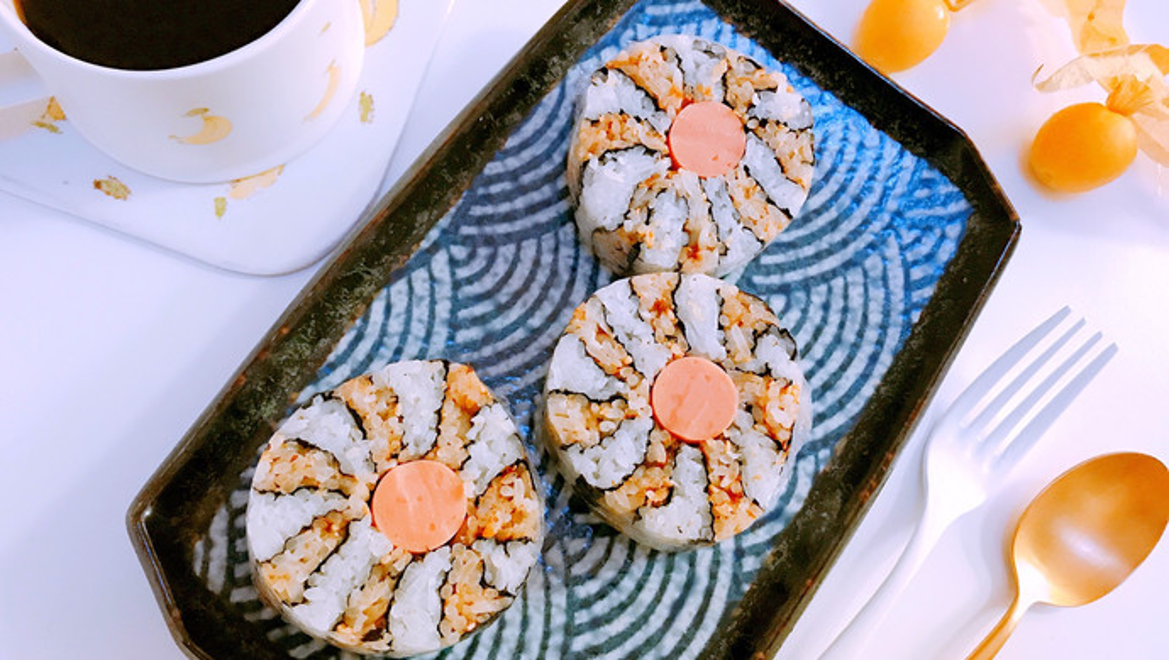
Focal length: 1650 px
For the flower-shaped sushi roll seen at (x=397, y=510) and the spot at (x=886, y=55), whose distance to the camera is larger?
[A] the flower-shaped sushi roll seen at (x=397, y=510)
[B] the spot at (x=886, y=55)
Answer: B
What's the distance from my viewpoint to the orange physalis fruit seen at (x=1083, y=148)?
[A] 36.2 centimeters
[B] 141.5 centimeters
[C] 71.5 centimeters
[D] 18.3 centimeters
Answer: A
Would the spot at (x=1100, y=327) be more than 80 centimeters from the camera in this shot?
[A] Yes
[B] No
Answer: B
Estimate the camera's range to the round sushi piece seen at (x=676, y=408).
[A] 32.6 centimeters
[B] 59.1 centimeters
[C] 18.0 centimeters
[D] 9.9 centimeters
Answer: A
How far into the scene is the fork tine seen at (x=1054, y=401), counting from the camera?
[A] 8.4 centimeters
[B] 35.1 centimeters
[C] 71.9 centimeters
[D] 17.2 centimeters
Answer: B
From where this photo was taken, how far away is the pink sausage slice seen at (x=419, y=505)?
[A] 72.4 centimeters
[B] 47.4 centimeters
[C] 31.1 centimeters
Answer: C
